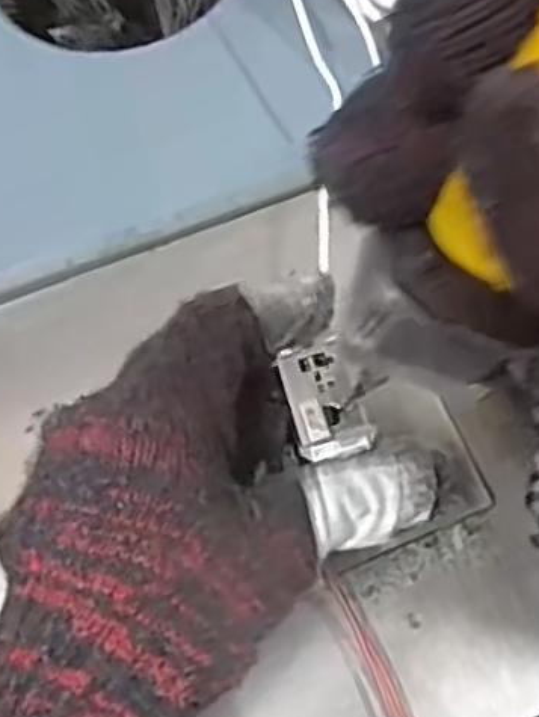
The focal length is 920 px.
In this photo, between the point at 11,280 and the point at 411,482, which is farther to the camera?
the point at 11,280

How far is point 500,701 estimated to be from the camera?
32.6cm

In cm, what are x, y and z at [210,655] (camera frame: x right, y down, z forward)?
(-1.5, 7.7, 24.1)

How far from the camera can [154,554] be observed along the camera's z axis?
239 millimetres

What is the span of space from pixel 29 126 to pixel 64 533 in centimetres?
24.2

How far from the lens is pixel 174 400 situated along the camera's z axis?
250 millimetres

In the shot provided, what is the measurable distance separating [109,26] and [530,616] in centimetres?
38.9

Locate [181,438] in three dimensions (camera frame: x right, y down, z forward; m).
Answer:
(-0.023, 0.021, 0.248)

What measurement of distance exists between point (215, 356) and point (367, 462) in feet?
0.182

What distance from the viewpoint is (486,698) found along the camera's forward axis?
0.327 m

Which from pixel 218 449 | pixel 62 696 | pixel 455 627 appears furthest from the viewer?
pixel 455 627

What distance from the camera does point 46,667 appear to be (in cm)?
23.4

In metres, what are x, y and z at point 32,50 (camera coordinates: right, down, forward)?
(-0.111, -0.145, 0.436)

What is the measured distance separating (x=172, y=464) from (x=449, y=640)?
0.481 ft

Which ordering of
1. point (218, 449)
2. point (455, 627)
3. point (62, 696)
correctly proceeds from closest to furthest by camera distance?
point (62, 696) < point (218, 449) < point (455, 627)

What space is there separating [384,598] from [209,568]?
11.6 centimetres

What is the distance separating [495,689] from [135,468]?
0.556 ft

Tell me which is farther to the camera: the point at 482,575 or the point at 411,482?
the point at 482,575

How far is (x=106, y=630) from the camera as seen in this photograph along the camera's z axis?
23.4 centimetres

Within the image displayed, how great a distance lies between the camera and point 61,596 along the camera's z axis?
23.9 cm

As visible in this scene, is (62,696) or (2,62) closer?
(62,696)

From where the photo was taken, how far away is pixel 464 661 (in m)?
0.331

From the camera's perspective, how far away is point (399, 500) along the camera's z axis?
0.896 ft
